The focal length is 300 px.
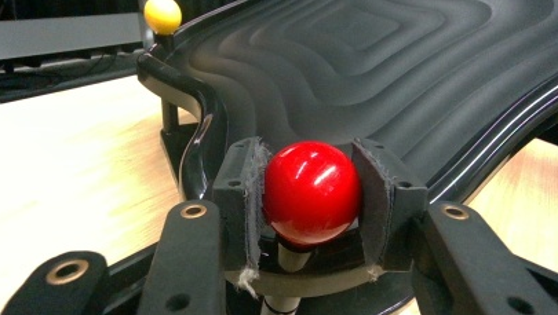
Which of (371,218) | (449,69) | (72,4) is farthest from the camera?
(72,4)

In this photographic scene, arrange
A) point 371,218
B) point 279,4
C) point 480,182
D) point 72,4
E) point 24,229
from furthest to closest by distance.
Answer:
point 72,4 → point 279,4 → point 24,229 → point 480,182 → point 371,218

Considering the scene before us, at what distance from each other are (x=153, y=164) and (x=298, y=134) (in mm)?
188

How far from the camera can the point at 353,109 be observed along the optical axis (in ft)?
0.595

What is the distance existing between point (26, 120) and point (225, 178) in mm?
380

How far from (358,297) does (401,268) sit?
15.1 cm

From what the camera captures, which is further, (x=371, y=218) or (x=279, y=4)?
(x=279, y=4)

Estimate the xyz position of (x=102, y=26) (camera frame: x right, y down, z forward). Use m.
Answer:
(-0.907, -0.673, 1.517)

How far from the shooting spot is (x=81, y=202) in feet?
0.828

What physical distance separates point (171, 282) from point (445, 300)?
0.054 metres

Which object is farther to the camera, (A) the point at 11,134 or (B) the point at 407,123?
(A) the point at 11,134

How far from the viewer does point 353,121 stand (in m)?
0.176

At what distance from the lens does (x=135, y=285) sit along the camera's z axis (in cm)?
6.4

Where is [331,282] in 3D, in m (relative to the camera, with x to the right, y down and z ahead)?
(0.022, 0.052, 0.124)

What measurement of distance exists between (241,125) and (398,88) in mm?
101

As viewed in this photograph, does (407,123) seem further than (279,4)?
No

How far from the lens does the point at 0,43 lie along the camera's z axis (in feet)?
4.083

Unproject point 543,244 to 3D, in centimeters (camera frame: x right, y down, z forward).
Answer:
(25.3, 8.3, 28.5)

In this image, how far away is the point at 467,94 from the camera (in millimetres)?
173

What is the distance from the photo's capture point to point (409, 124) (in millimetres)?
166

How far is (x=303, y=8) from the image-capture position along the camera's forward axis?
0.892 feet

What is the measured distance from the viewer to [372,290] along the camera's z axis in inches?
8.48

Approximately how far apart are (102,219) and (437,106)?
0.257m
